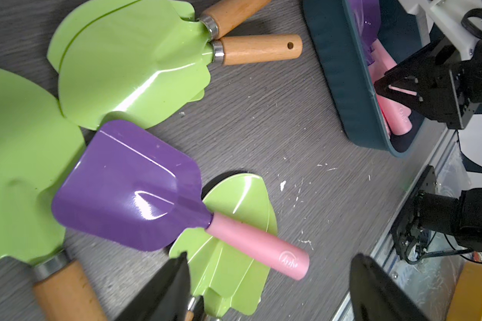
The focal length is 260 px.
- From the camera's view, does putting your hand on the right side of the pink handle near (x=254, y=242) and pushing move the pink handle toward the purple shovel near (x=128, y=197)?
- yes
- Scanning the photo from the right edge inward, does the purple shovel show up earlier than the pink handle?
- no
